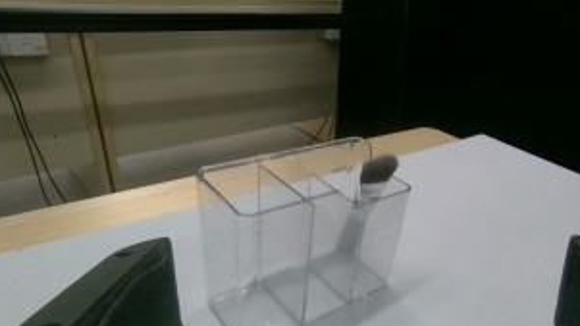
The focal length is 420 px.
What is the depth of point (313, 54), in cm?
171.6
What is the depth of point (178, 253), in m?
0.331
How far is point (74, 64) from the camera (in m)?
1.186
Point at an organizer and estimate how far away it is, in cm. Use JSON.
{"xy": [299, 242], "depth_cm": 23.4}
